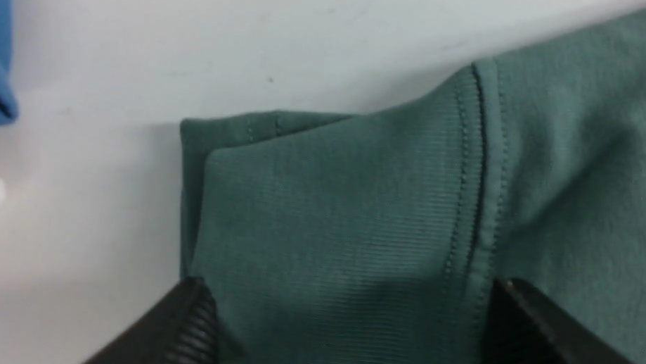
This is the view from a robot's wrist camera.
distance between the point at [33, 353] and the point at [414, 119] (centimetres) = 10.0
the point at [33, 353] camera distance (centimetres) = 14.6
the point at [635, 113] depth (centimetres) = 13.1
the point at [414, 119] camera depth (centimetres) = 13.5
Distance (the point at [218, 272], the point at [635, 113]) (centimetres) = 9.3
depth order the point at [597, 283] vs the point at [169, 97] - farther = point at [169, 97]
